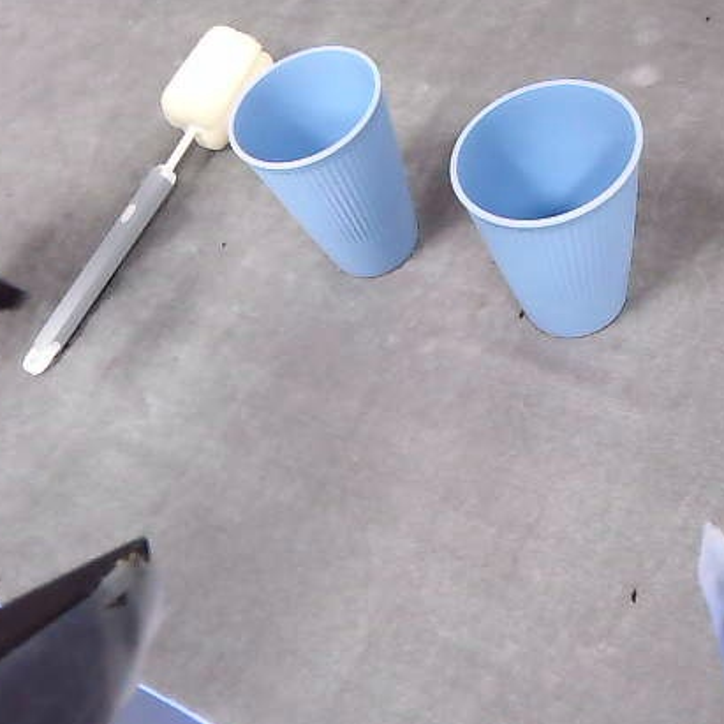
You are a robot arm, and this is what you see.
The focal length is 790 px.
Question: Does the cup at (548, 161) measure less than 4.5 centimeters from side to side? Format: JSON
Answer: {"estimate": false}

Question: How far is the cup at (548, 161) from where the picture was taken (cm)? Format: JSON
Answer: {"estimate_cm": 39}

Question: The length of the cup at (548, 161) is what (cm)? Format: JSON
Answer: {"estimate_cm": 11}

